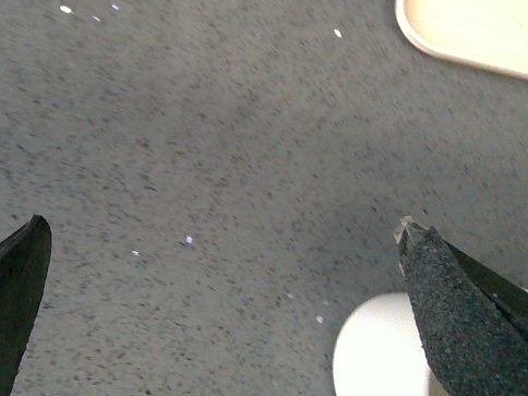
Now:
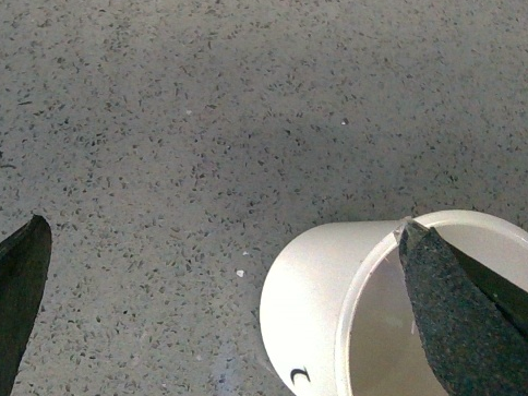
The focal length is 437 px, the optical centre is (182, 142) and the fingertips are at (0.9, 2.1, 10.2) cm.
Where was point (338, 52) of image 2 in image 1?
[424, 153]
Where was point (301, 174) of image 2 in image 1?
[381, 247]
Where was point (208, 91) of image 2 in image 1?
[313, 162]
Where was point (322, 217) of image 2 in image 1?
[395, 287]
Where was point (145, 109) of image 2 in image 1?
[261, 167]
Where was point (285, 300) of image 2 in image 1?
[364, 346]
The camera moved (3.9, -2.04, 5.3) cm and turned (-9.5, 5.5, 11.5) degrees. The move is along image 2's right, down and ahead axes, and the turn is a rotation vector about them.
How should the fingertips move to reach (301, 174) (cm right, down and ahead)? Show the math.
Match in image 1: (381, 247)
Lens distortion: small
Corrected for the turn = (381, 247) rotated by (9.5, -5.5, -11.5) degrees = (338, 135)
Shift in y = 135 − 174 = -39 px
Pixels from centre = 135 − 142 = -7 px
Depth = (focal length × move down − pixels from centre × move ahead) / shift = (437 × (-2.04) − (-7) × 5.3) / (-39) = (-891.48 − (-37.1)) / (-39) = -854.38 / (-39) = 21.9 cm
Right of the camera = (x − centre x) × depth / focal length = (301 − 182) × 21.9 / 437 = 6.0 cm
Down from the camera = (y − centre y) × depth / focal length = (174 − 142) × 21.9 / 437 = 1.6 cm
Offset = (right, down, depth) − fingertips = (6.0, 1.6, 21.9) − (0.9, 2.1, 10.2) = (5.1, -0.5, 11.7) cm
Between the fingers? no
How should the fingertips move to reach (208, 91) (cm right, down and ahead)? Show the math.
Match in image 1: (313, 162)
Lens distortion: small
Corrected for the turn = (313, 162) rotated by (9.5, -5.5, -11.5) degrees = (264, 68)
Shift in x = 264 − 208 = 56 px
Pixels from centre = 264 − 182 = 82 px
Depth = (focal length × move right − pixels from centre × move ahead) / shift = (437 × 3.9 − 82 × 5.3) / 56 = (1704.3 − 434.6) / 56 = 1269.7 / 56 = 22.7 cm
Right of the camera = (x − centre x) × depth / focal length = (208 − 182) × 22.7 / 437 = 1.4 cm
Down from the camera = (y − centre y) × depth / focal length = (91 − 142) × 22.7 / 437 = -2.6 cm
Offset = (right, down, depth) − fingertips = (1.4, -2.6, 22.7) − (0.9, 2.1, 10.2) = (0.5, -4.7, 12.5) cm
Between the fingers? no
